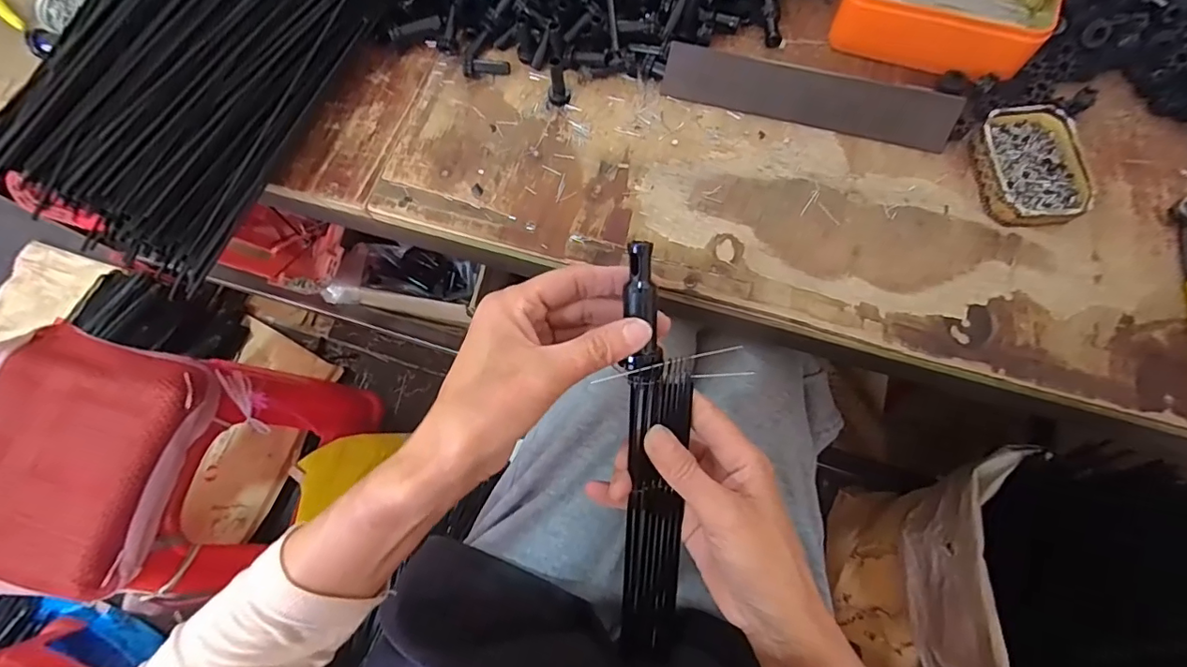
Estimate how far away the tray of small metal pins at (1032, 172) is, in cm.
37.5
